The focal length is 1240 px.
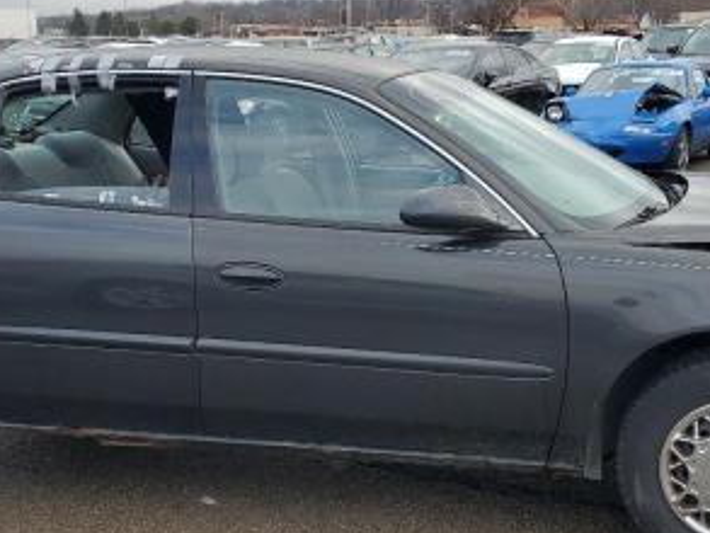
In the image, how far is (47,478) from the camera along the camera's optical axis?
474 centimetres

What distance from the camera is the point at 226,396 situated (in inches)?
158

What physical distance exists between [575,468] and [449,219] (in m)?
0.87

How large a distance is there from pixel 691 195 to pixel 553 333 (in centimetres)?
117

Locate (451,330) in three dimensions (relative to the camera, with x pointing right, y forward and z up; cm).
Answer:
(29, 375, -20)

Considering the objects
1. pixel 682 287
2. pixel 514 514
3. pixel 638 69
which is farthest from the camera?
pixel 638 69

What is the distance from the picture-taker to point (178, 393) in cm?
406

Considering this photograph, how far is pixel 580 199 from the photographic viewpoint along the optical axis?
4062 millimetres

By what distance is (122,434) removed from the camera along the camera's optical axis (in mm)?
4226

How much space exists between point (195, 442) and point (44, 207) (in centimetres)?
94

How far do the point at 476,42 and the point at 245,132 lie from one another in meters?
13.4

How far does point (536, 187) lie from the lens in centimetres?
398

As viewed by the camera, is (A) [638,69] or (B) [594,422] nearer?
(B) [594,422]

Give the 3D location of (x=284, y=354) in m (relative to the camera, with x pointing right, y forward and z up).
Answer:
(-0.22, 3.90, -0.28)

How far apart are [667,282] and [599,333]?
25 cm

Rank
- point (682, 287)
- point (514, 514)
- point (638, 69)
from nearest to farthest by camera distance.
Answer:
1. point (682, 287)
2. point (514, 514)
3. point (638, 69)

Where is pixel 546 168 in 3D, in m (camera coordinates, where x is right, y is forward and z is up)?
(0.65, 4.22, 0.33)

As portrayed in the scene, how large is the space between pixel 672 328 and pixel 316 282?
108 centimetres

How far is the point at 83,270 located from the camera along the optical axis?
160 inches

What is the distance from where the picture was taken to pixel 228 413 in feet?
13.2

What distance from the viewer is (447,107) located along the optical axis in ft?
14.0

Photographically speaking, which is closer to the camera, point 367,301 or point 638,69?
point 367,301

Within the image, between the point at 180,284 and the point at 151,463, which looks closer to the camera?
the point at 180,284
